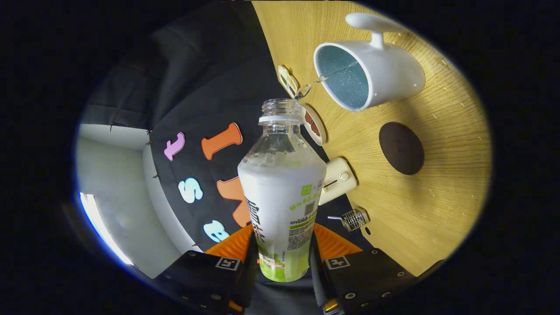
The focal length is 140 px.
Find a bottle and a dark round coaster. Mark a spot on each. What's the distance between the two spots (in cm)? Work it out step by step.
Bottle: at (281, 167), depth ≈ 7.8 cm
Dark round coaster: at (399, 141), depth ≈ 16.6 cm
Gap across the image ≈ 18.6 cm
Depth gap = 16.6 - 7.8 = 8.8 cm
Total distance = sqrt(gap across the image^2 + depth gap^2) = sqrt(18.6^2 + 8.8^2) = 20.6 cm
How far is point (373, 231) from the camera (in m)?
0.464
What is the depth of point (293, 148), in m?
0.087
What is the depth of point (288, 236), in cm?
9.0
